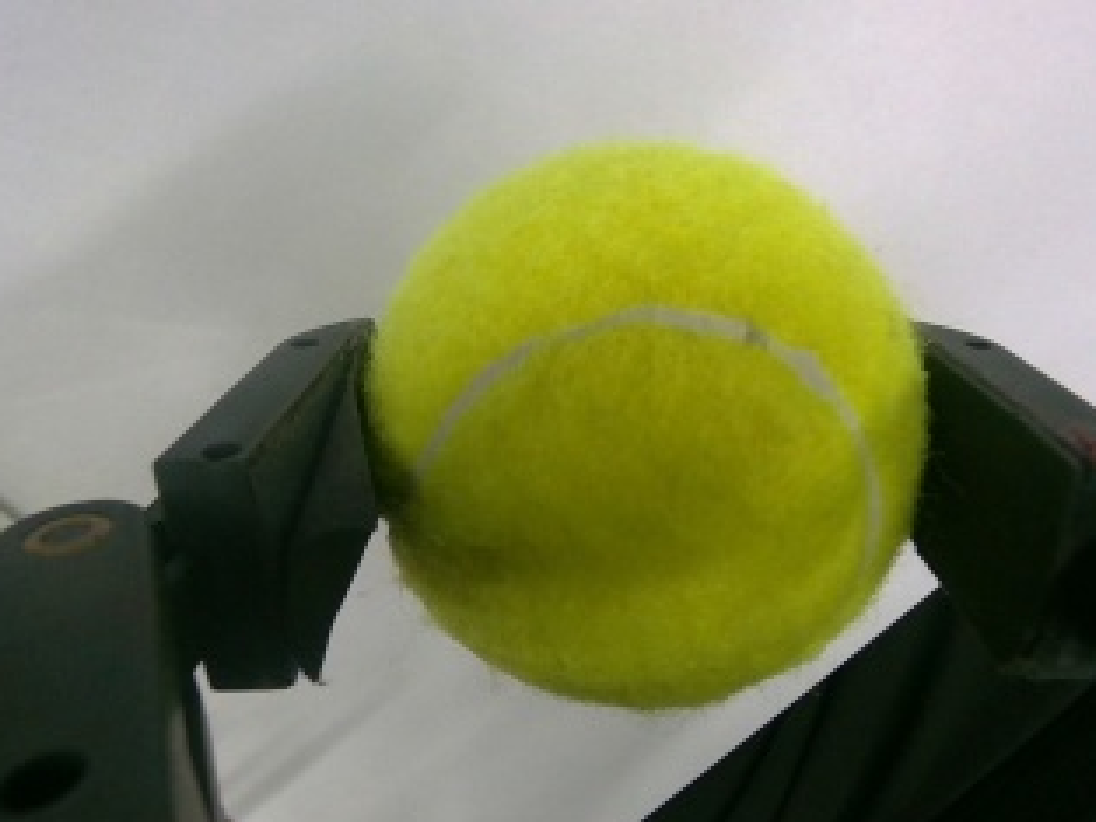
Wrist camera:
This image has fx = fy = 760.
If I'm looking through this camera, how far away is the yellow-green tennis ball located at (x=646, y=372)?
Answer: I'd say 76 millimeters.
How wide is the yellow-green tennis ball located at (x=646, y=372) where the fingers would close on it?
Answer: Close to 66 millimeters.
